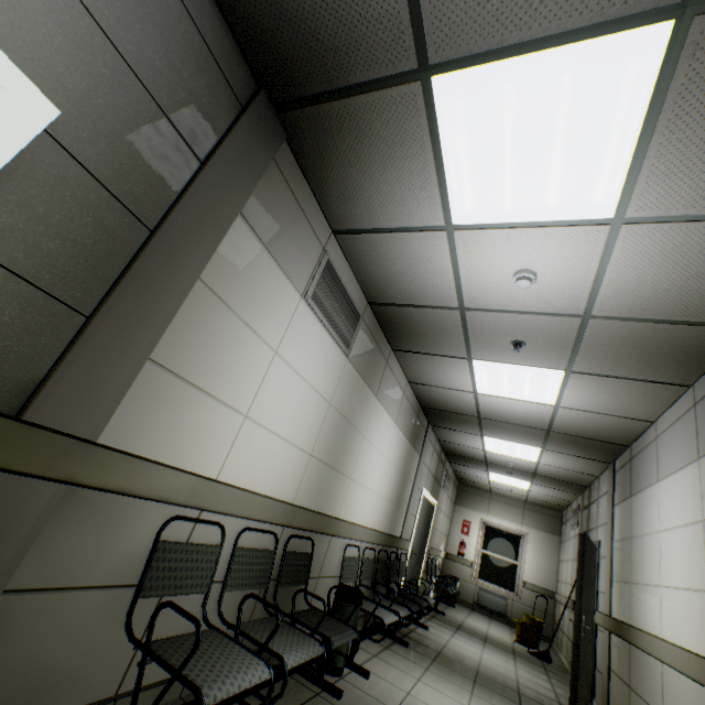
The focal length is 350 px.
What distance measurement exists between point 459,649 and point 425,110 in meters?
6.95

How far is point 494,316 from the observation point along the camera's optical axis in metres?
3.31

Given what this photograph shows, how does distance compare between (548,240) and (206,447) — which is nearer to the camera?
(206,447)

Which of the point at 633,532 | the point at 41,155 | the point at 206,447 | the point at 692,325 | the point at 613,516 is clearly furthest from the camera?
the point at 613,516

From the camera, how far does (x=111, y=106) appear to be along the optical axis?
144 centimetres

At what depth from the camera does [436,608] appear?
7.76 meters

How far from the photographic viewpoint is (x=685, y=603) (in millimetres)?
2891

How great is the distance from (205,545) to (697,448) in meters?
3.97

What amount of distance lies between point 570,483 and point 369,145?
801 cm

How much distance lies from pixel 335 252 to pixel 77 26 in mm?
2031

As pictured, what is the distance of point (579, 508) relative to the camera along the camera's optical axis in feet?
25.8

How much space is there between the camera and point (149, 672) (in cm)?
193

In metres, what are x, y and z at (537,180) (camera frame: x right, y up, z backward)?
(1.08, 1.01, -2.06)

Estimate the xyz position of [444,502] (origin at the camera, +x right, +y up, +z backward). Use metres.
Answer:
(2.54, -4.15, -9.73)

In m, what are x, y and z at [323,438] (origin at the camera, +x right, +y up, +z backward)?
(-0.28, -0.81, -3.32)

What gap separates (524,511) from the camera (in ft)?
35.4

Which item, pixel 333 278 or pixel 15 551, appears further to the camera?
pixel 333 278

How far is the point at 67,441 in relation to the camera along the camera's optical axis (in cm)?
140

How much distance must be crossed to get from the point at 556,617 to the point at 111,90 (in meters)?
12.5

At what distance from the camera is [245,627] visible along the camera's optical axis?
7.06ft

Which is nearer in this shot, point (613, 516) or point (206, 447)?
point (206, 447)

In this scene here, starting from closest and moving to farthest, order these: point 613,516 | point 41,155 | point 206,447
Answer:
point 41,155 < point 206,447 < point 613,516

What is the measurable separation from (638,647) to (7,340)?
18.5 feet
